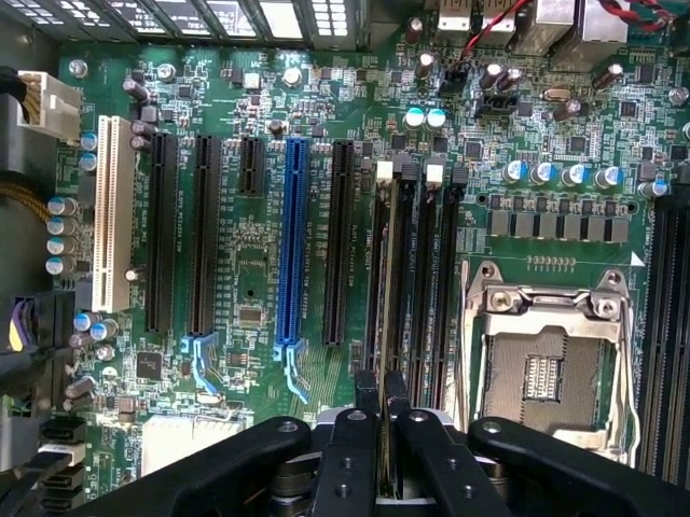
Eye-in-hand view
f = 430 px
Looking at the surface at [32, 81] and the surface at [102, 455], what sits nearer the lens is the surface at [32, 81].
Measured from the camera, the surface at [423, 278] is 18.9 centimetres away.
Measured from the camera, the surface at [671, 284] is 18.5 centimetres away.
